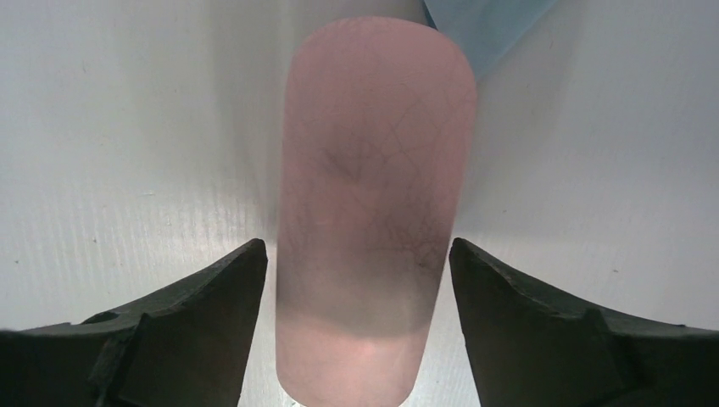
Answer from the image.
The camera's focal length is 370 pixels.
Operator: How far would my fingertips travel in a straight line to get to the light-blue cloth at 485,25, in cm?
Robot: 9.3 cm
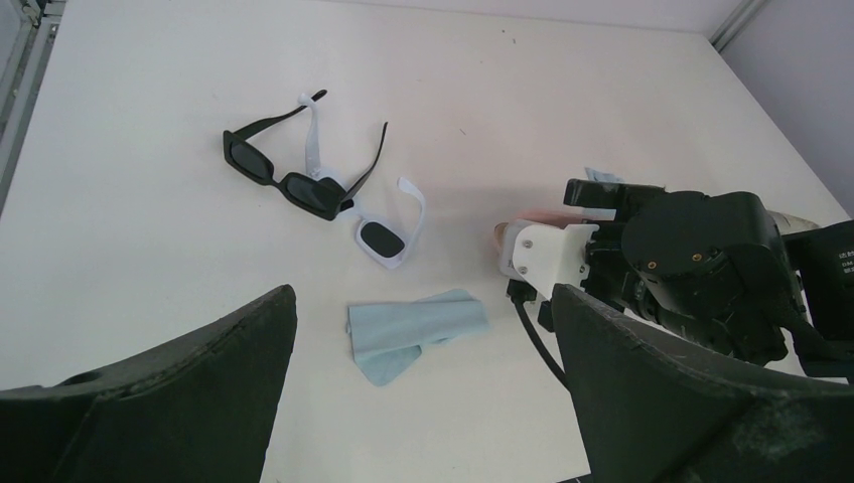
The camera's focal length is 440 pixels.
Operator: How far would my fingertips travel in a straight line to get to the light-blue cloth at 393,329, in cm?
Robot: 28.1 cm
